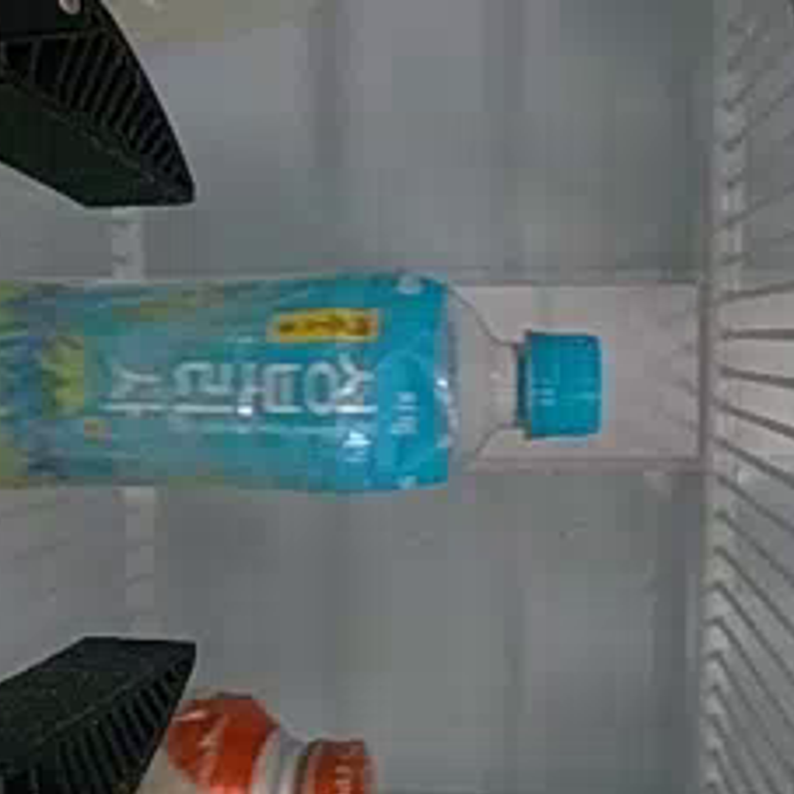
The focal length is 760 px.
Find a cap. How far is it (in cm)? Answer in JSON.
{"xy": [561, 358], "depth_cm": 21.6}
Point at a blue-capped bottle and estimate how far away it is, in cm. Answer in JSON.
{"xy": [330, 383], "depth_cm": 19.8}
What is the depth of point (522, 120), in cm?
37.1
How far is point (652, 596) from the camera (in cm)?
39.4
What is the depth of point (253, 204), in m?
0.379
